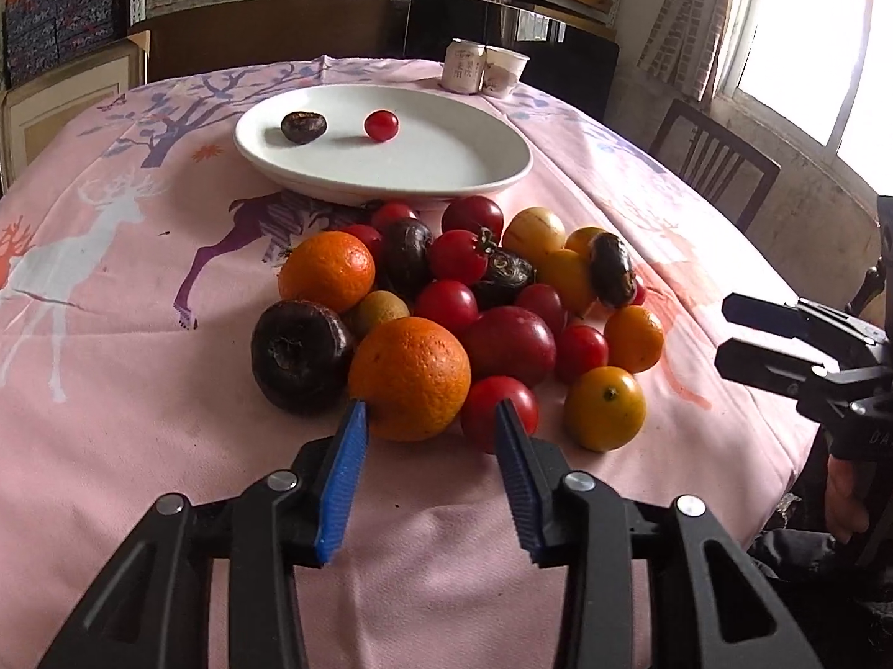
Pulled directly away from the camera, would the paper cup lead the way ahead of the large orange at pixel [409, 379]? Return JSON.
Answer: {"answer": "yes"}
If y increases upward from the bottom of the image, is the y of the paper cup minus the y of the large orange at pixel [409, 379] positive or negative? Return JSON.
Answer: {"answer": "positive"}
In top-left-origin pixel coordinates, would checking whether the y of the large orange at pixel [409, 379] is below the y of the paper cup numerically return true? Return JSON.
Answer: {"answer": "no"}
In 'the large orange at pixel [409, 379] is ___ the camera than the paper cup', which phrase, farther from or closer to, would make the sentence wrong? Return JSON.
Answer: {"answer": "farther from"}
